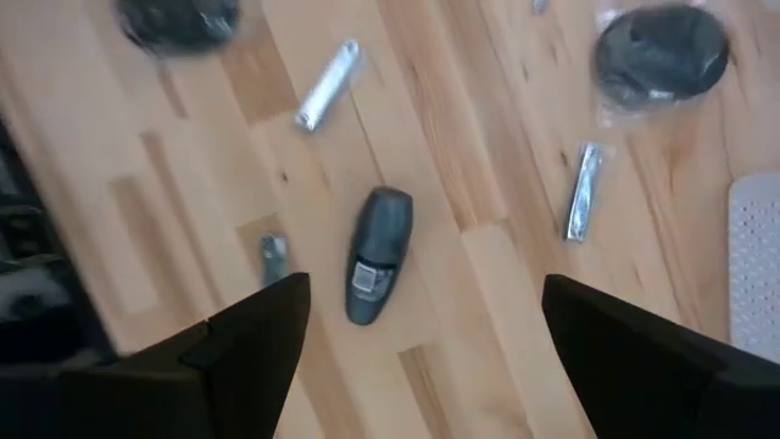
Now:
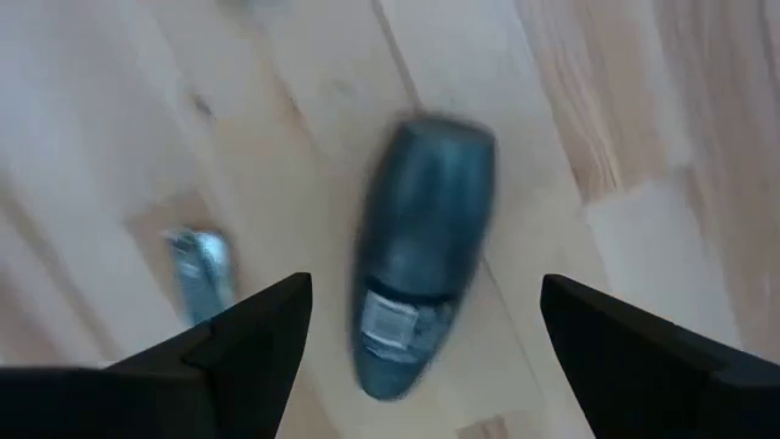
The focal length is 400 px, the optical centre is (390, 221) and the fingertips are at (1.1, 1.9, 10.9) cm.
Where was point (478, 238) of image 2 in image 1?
[407, 240]
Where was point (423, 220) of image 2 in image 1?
[379, 230]
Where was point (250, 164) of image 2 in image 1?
[303, 204]
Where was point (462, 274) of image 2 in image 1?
[399, 256]
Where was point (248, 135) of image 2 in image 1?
[304, 191]
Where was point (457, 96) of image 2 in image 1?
[401, 181]
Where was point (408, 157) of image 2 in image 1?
[375, 205]
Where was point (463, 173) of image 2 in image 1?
[398, 213]
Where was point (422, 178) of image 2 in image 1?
[380, 214]
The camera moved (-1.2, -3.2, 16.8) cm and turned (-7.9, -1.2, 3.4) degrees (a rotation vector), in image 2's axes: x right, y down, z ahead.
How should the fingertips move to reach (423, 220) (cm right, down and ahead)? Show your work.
Match in image 1: (379, 230)
Lens distortion: small
With the camera's turn undone = (379, 230) rotated by (7.9, 1.2, -3.4) degrees = (386, 175)
Disparity in y = 175 − 220 = -45 px
Pixels from centre = 175 − 221 = -46 px
Depth = (focal length × move down − pixels from centre × move ahead) ÷ disparity = (400 × (-3.2) − (-46) × 16.8) ÷ (-45) = (-1280 − (-772.8)) ÷ (-45) = -507.2 ÷ (-45) = 11.3 cm
Right of the camera = (x − centre x) × depth ÷ focal length = (423 − 390) × 11.3 ÷ 400 = 0.9 cm
Down from the camera = (y − centre y) × depth ÷ focal length = (220 − 221) × 11.3 ÷ 400 = 0.0 cm
From the fingertips = (right, down, depth) − fingertips = (0.9, 0.0, 11.3) − (1.1, 1.9, 10.9) = (-0.2, -1.9, 0.4) cm
If I closed now, would that point be between the fingertips? maybe
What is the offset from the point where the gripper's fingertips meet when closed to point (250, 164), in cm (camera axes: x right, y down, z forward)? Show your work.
Match in image 1: (303, 204)
Lens distortion: small
With the camera's turn undone = (303, 204) rotated by (7.9, 1.2, -3.4) degrees = (308, 153)
Disparity in x = 308 − 250 = 58 px
Pixels from centre = 308 − 390 = -82 px
Depth = (focal length × move right − pixels from centre × move ahead) ÷ disparity = (400 × (-1.2) − (-82) × 16.8) ÷ 58 = (-480 − (-1377.6)) ÷ 58 = 897.6 ÷ 58 = 15.5 cm
Right of the camera = (x − centre x) × depth ÷ focal length = (250 − 390) × 15.5 ÷ 400 = -5.4 cm
Down from the camera = (y − centre y) × depth ÷ focal length = (164 − 221) × 15.5 ÷ 400 = -2.2 cm
From the fingertips = (right, down, depth) − fingertips = (-5.4, -2.2, 15.5) − (1.1, 1.9, 10.9) = (-6.5, -4.1, 4.6) cm
If I closed now, would that point be between the fingertips? no
